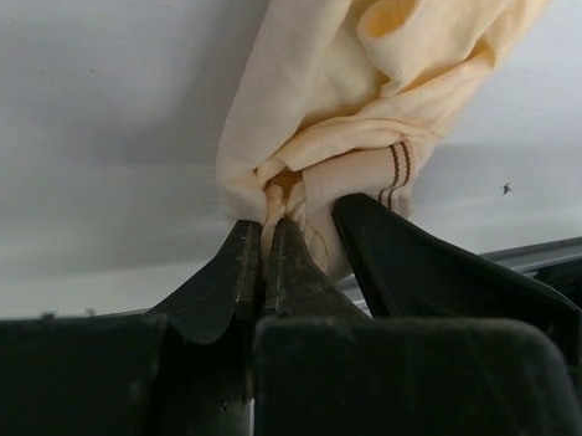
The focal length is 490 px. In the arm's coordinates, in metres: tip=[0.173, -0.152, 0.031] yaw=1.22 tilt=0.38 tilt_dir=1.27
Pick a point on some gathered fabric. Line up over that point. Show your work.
Gathered fabric: at (385, 31)
Going straight down, the gripper lands at: (242, 167)
Error right in the picture ~ 0.042 m
Error up in the picture ~ 0.048 m
Picture right, in the arm's axes = (cos(yaw), sin(yaw)) = (cos(1.22), sin(1.22)) = (0.344, 0.939)
Picture up, in the arm's axes = (-sin(yaw), cos(yaw)) = (-0.939, 0.344)
Move = error right * picture right + error up * picture up = 0.042 * (0.344, 0.939) + 0.048 * (-0.939, 0.344) = (-0.031, 0.056) m
New position = tip + move = (0.173, -0.152) + (-0.031, 0.056) = (0.142, -0.096) m
Distance to move = sqrt((-0.031)**2 + 0.056**2) = 0.064 m
Already lined up (within 0.02 m)? 0.064 >= 0.02, so no
